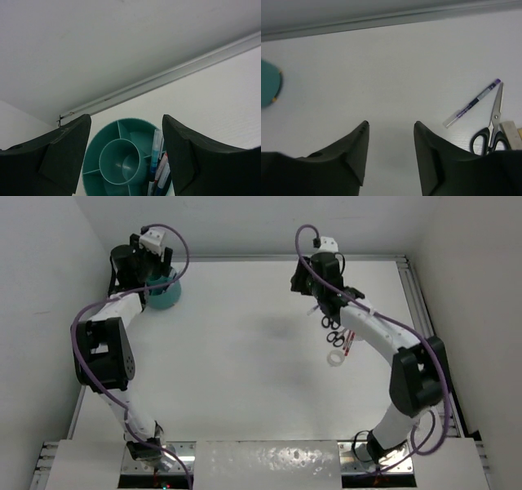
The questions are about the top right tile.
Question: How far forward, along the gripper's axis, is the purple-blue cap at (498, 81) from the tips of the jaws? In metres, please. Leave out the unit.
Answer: 0.15

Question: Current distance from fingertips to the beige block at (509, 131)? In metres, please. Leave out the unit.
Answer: 0.25

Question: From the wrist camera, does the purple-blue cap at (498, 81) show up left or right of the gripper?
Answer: right

